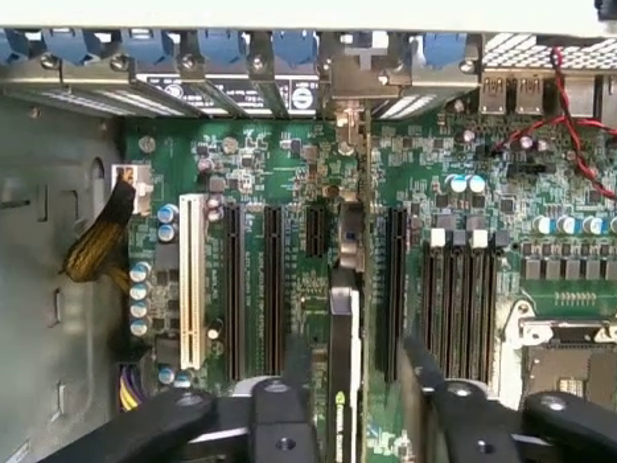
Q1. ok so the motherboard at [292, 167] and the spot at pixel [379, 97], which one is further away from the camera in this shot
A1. motherboard at [292, 167]

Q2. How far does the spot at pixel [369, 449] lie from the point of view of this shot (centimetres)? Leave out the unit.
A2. 27.9

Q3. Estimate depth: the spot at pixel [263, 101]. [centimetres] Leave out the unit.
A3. 19.9

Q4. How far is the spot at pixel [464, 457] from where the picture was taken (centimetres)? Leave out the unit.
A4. 8.2

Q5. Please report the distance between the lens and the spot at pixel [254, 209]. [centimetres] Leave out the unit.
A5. 26.5

